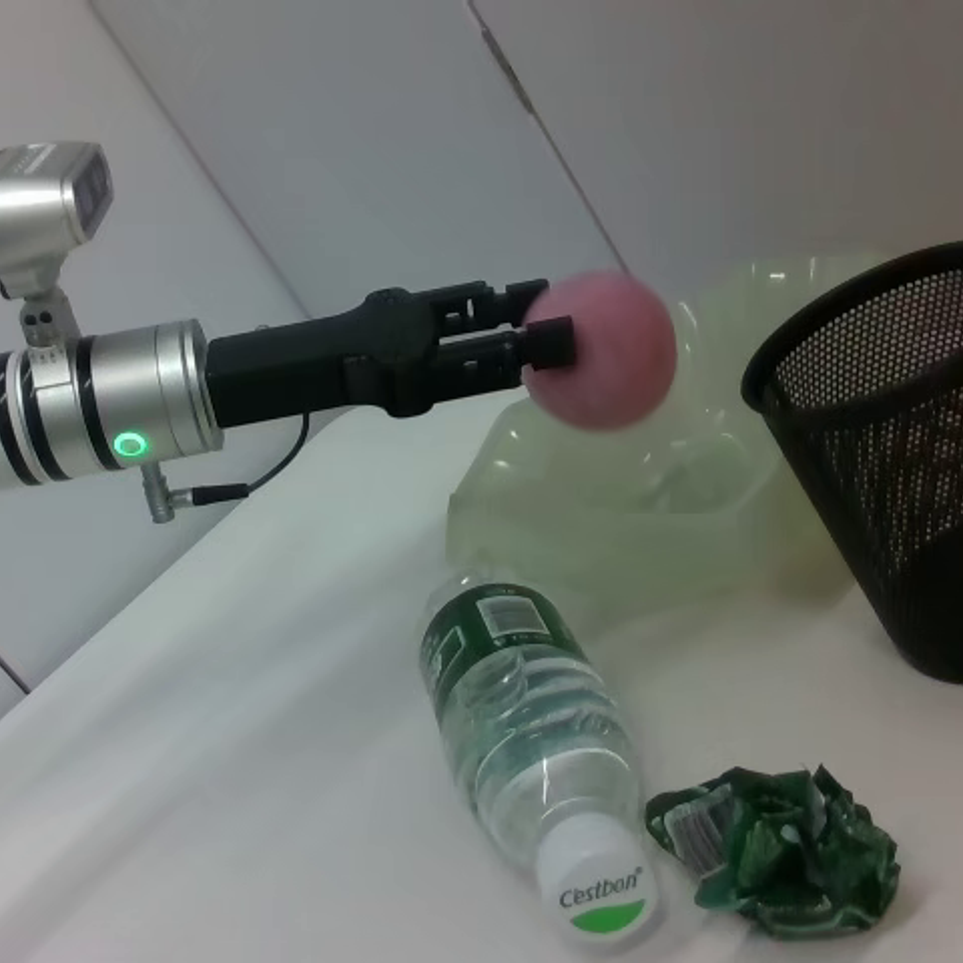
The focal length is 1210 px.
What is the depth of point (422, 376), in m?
0.439
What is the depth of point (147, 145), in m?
0.944
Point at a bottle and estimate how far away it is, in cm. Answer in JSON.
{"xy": [530, 723], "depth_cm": 38.3}
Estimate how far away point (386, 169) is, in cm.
76.6
